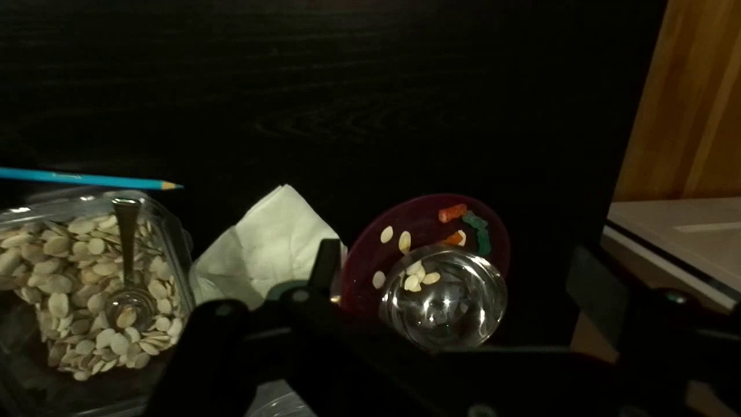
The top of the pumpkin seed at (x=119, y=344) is 0.020 m above the work surface.
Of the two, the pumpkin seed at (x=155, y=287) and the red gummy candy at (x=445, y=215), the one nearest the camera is the pumpkin seed.
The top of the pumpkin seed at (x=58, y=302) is 0.021 m above the work surface.
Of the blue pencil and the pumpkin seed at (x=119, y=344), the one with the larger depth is the pumpkin seed.
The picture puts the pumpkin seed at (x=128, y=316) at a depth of 0.350 m.
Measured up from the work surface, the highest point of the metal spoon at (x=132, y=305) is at 0.019 m.
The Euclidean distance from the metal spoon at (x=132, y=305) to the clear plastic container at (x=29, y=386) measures 0.091 m.
